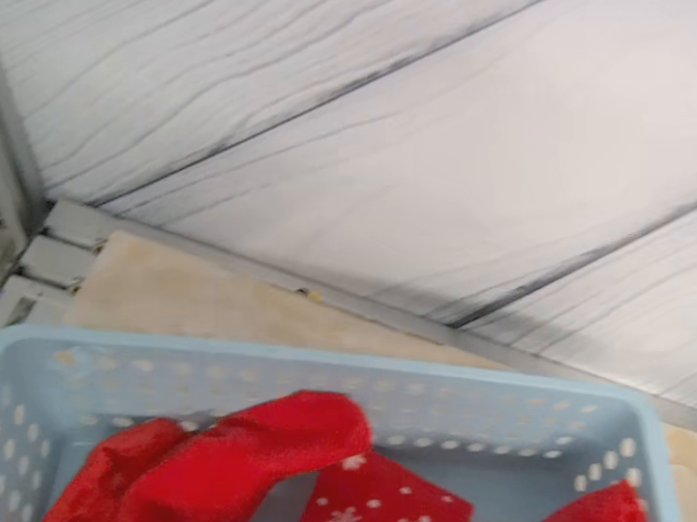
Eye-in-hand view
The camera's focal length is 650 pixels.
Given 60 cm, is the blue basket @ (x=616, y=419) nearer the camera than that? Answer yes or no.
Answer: yes
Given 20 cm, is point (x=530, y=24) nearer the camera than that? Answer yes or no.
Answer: no
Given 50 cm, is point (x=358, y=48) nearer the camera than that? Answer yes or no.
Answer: yes
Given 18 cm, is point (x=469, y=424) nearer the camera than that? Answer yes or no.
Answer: no
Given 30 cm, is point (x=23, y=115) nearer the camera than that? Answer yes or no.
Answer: no
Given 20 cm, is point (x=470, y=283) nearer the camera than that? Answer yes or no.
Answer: no
